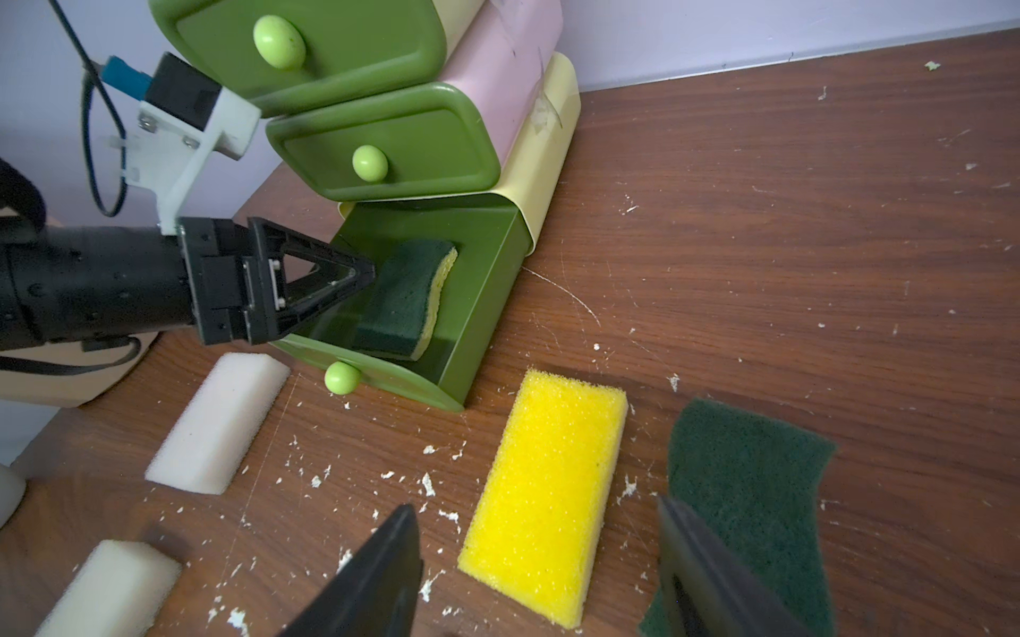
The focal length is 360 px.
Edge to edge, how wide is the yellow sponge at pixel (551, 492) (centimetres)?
7.2 centimetres
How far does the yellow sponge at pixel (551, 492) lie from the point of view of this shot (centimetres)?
20.9 centimetres
